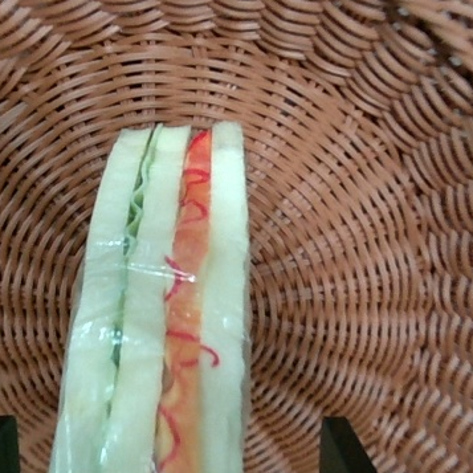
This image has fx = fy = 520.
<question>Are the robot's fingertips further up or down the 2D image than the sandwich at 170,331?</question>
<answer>down</answer>
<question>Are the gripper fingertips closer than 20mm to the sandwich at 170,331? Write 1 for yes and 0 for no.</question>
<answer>0</answer>
